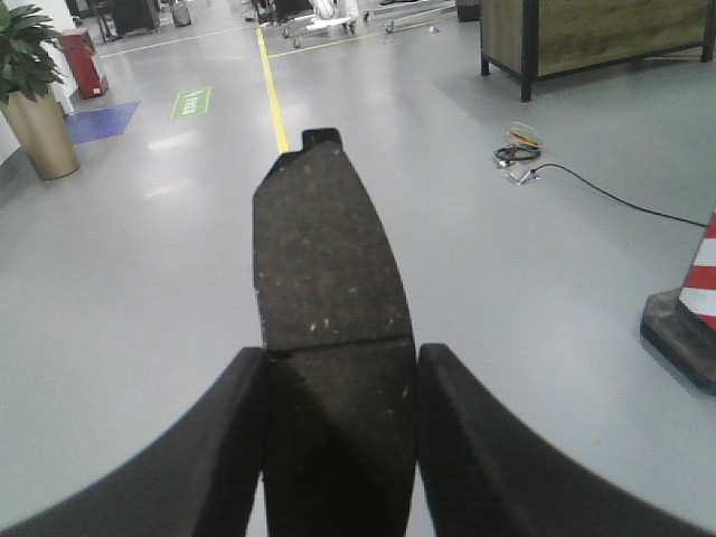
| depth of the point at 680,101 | 2.68 m |
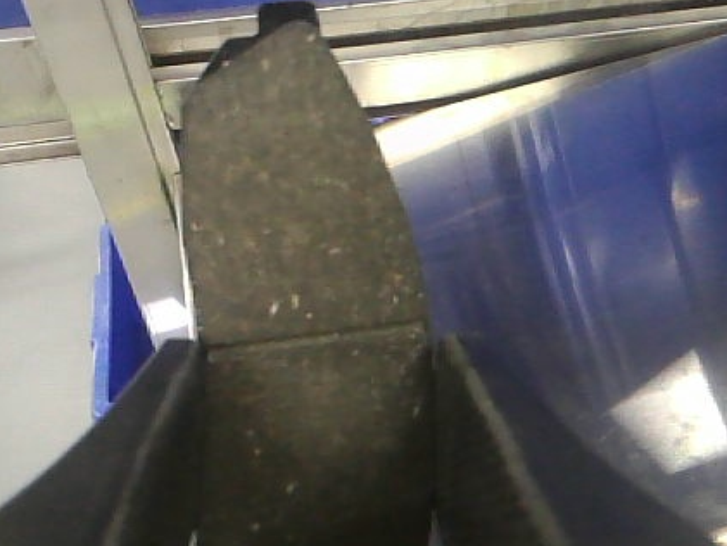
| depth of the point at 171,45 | 0.62 m |
